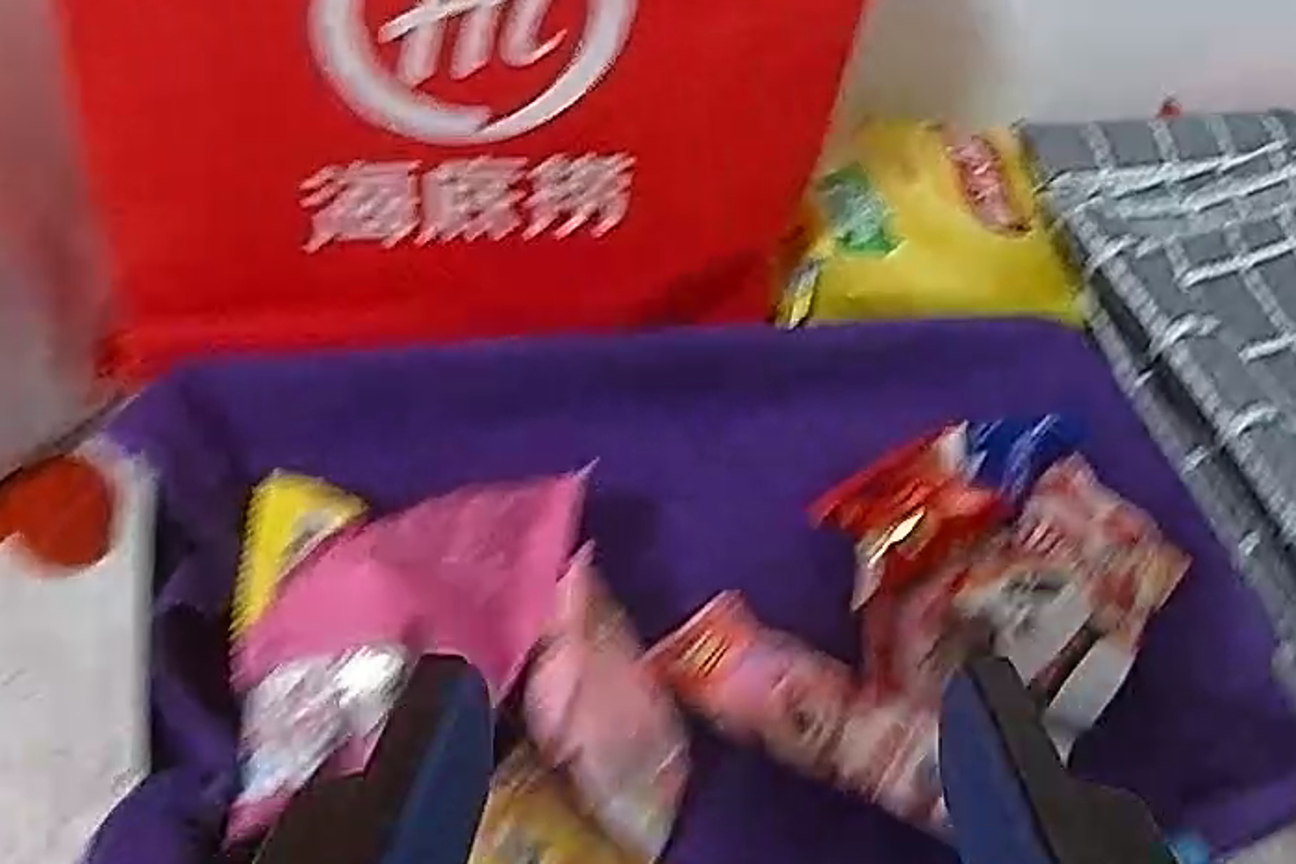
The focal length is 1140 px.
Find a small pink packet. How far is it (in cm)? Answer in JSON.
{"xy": [605, 716], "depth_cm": 26.2}
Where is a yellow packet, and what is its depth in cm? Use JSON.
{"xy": [924, 223], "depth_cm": 43.9}
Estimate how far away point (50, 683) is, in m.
0.287
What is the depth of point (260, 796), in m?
0.254
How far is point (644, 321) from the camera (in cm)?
38.3
